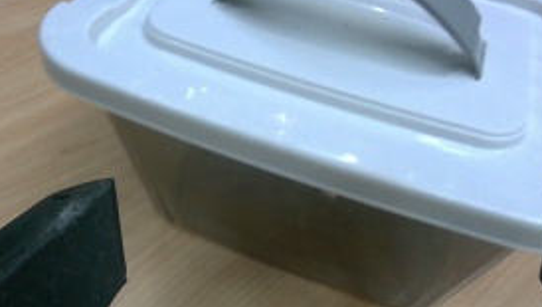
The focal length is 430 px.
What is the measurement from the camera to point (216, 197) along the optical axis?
22.8cm

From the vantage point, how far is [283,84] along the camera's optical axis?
174mm

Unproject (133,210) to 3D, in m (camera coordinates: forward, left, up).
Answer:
(0.287, 0.091, -0.038)

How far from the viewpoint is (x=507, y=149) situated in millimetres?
160

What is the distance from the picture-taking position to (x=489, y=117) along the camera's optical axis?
0.543 ft

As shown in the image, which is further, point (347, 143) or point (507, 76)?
point (507, 76)

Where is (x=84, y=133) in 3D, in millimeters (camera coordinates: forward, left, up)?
(330, 140, 14)

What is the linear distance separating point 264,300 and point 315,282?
3.3 centimetres

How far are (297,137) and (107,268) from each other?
87mm

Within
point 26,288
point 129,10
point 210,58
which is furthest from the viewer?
point 129,10

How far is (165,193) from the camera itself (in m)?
0.251

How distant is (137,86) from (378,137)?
0.093 m

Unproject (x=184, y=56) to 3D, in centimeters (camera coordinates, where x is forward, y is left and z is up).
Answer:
(18.6, 3.6, 4.1)

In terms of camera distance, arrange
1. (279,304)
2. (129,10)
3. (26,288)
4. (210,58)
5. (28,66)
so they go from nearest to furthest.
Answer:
(26,288), (210,58), (129,10), (279,304), (28,66)

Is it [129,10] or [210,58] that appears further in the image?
[129,10]

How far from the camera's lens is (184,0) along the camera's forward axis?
0.679 feet

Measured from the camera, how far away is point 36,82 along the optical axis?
1.202ft

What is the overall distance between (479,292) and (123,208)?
234mm

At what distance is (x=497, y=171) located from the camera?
0.152 metres

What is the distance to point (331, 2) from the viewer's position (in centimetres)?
21.2

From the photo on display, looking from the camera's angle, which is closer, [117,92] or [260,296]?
[117,92]

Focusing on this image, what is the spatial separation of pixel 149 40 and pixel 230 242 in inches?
5.06

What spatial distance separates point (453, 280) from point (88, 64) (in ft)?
0.623
